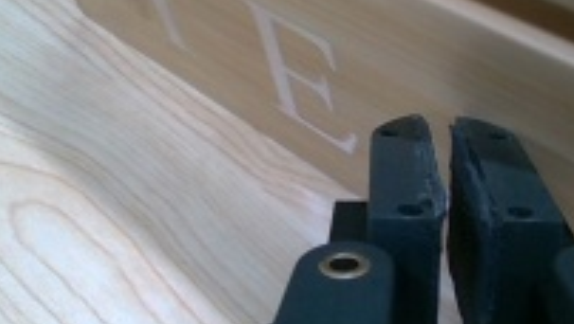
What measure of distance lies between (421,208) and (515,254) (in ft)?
0.04

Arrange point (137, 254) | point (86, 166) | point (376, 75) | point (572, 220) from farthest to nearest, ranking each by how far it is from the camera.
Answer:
point (86, 166), point (137, 254), point (376, 75), point (572, 220)

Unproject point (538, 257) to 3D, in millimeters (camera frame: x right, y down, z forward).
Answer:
(30, 11, 70)

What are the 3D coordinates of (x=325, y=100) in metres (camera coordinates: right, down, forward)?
(0.009, -0.013, 0.134)

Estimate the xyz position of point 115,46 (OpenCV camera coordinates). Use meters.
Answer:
(-0.054, -0.037, 0.210)

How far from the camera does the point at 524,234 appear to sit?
2.72 inches

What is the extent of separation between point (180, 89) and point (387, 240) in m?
0.13

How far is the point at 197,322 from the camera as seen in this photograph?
0.15 metres

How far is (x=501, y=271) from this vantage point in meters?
0.07

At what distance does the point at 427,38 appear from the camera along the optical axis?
94mm

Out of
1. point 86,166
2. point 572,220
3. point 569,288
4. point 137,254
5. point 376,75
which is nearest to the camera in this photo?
point 569,288

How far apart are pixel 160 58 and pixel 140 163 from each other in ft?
0.12

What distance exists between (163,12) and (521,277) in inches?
4.97

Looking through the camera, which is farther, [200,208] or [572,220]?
[200,208]

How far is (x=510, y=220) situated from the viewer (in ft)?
0.23

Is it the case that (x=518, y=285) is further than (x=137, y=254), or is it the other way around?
(x=137, y=254)

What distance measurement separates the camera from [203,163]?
17.3 cm

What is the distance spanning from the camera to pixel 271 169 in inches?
6.60

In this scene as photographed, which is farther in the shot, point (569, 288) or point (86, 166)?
point (86, 166)

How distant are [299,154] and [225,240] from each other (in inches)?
1.16

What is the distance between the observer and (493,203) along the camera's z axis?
7.3 cm

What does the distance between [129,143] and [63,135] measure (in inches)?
0.84

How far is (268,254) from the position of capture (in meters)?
0.15
